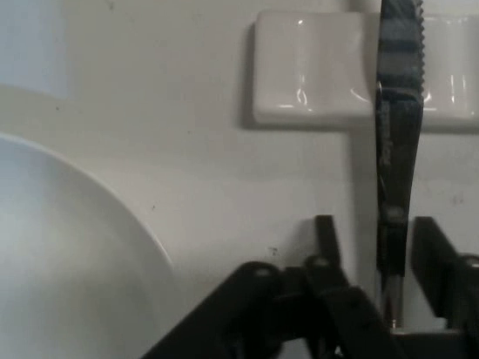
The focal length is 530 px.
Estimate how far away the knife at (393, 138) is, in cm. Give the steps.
True span ≈ 1.5 cm
Edge pixels: (376, 138), (418, 138)
Span in pixels = 418 − 376 = 42 px
Distance from the camera = focal length × true span ÷ span in pixels = 530 × 1.5 ÷ 42 = 18.9 cm
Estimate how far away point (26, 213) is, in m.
0.193
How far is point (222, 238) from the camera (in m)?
0.203
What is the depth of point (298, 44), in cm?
19.3
